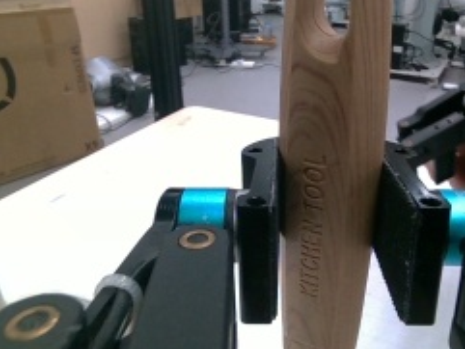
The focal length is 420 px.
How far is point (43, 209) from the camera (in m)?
0.446
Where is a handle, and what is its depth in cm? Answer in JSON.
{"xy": [336, 66], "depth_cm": 8.4}
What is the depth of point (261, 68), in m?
3.482
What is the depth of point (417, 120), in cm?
28.6
